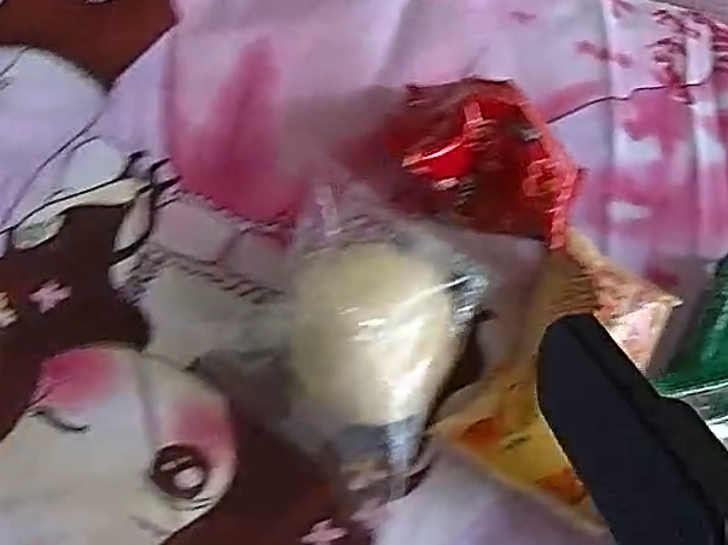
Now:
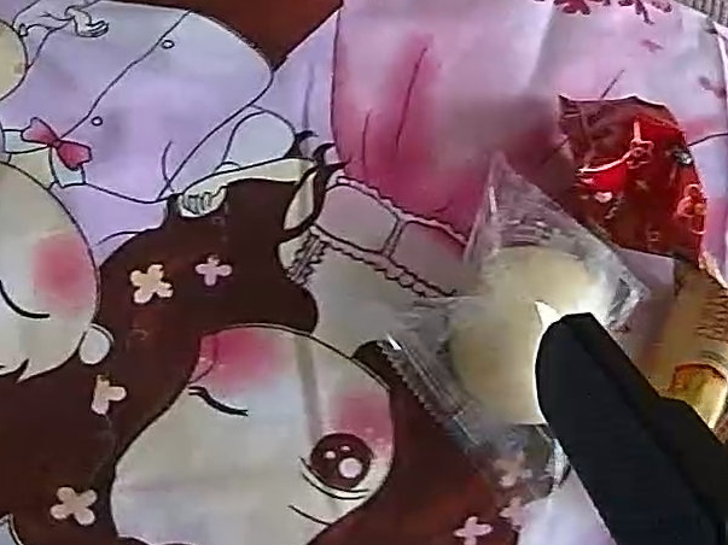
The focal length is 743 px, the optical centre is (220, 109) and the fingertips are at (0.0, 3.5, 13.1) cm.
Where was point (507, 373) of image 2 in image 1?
[336, 375]
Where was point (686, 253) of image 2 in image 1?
[541, 233]
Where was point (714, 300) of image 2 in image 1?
[575, 280]
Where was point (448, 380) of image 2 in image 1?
[285, 386]
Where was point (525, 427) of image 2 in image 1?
[364, 428]
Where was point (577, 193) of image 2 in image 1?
[423, 182]
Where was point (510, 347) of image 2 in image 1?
[329, 351]
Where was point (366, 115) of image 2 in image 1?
[201, 128]
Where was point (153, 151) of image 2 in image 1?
out of view
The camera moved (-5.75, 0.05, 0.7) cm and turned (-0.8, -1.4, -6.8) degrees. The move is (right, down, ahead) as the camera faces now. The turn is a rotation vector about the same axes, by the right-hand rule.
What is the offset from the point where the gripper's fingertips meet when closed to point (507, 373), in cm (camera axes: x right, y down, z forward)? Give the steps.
Match in image 1: (336, 375)
Lens distortion: too large to triangulate
Depth by eye ≈ 19.1 cm
Right of the camera ≈ 8.2 cm
Down from the camera ≈ 7.5 cm
From the fingertips = (right, down, depth) - fingertips = (8.2, 7.5, 19.1) - (0.0, 3.5, 13.1) = (8.2, 4.0, 6.0) cm
Between the fingers? no
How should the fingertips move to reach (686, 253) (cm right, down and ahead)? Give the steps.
Match in image 1: (541, 233)
Lens distortion: too large to triangulate
Depth by eye ≈ 22.4 cm
Right of the camera ≈ 16.6 cm
Down from the camera ≈ 5.2 cm
From the fingertips = (right, down, depth) - fingertips = (16.6, 5.2, 22.4) - (0.0, 3.5, 13.1) = (16.6, 1.7, 9.3) cm
Between the fingers? no
